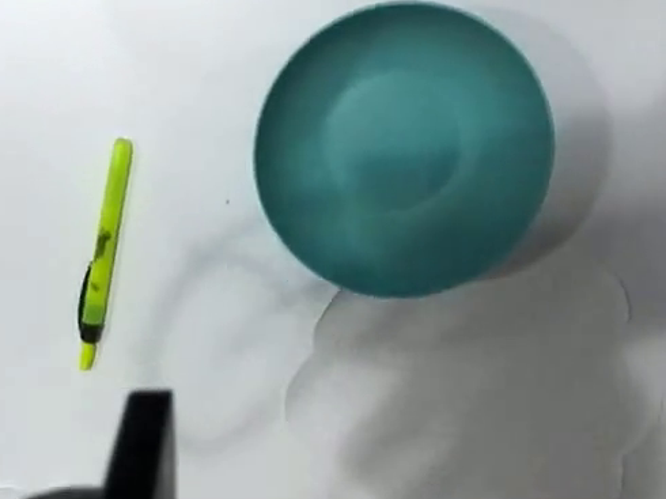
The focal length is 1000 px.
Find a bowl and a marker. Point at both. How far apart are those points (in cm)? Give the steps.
Bowl: at (404, 124), depth ≈ 64.0 cm
Marker: at (97, 283), depth ≈ 66.0 cm
Difference across the image ≈ 22.5 cm
Depth difference = 66.0 − 64.0 = 2.0 cm
Distance = √(difference across the image² + depth difference²) = √(22.5² + 2.0²) = 22.6 cm
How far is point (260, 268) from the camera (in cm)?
66.0
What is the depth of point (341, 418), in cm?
69.1
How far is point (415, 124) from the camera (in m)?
0.640
